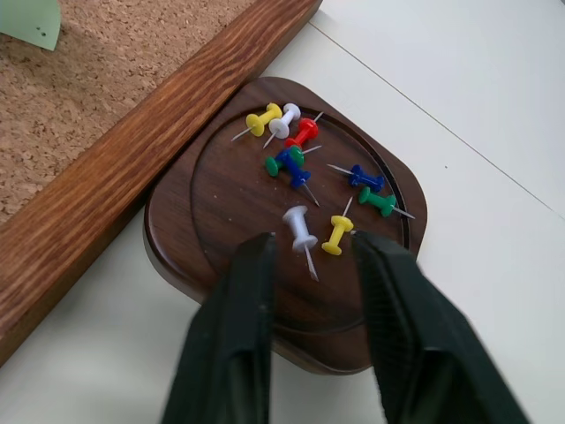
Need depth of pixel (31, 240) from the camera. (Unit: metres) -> 0.081 m
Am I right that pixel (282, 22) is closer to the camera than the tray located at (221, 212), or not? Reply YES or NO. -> NO
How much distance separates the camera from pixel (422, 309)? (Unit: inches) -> 2.5 in
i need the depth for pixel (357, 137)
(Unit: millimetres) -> 149 mm
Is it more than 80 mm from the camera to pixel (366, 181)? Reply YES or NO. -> YES
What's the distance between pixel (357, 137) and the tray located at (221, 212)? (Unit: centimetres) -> 7.3 cm
